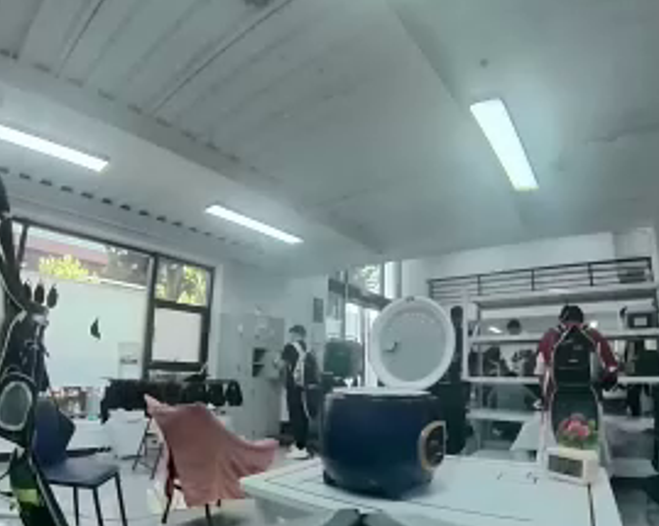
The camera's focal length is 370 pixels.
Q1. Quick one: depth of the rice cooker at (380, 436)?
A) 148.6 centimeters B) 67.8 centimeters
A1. B

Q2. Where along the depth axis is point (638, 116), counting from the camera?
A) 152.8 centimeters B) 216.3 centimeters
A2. B

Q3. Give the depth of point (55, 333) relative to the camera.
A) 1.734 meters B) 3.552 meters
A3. B

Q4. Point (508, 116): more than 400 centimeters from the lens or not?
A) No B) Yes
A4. A

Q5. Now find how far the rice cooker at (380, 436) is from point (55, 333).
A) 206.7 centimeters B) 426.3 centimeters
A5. B

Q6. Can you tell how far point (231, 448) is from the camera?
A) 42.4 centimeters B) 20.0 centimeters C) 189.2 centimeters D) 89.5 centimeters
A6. C

